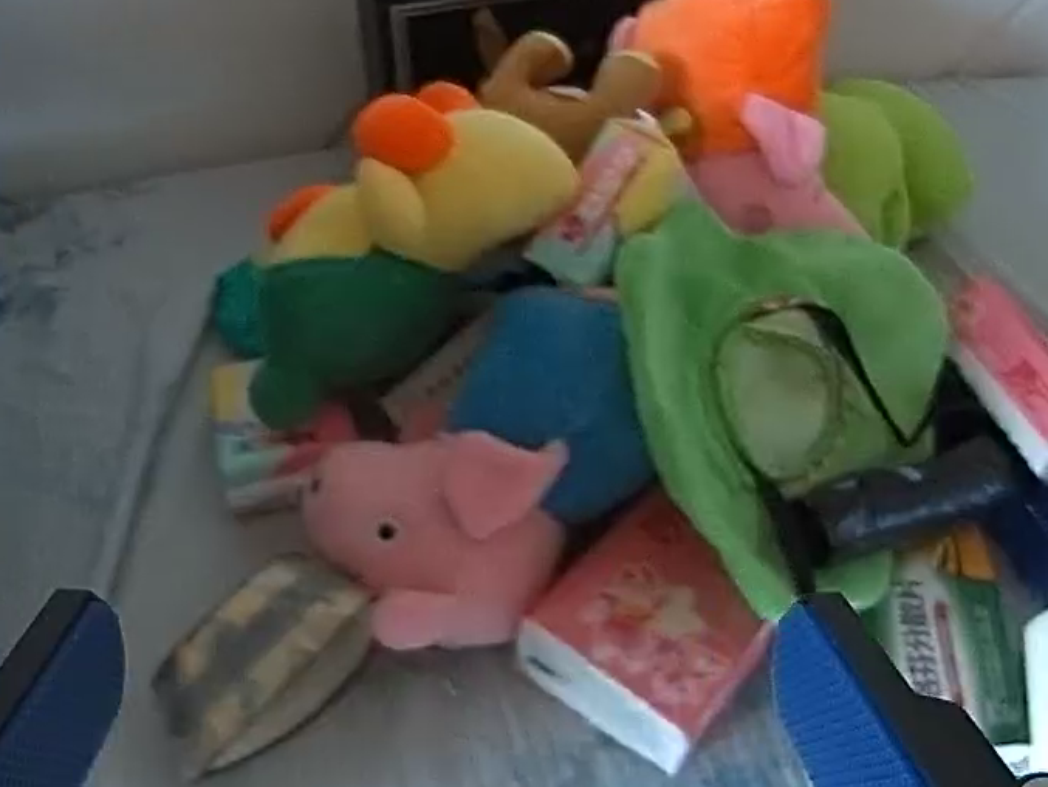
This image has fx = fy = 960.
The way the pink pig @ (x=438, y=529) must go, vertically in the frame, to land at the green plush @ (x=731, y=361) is up.
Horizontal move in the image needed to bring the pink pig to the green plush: right.
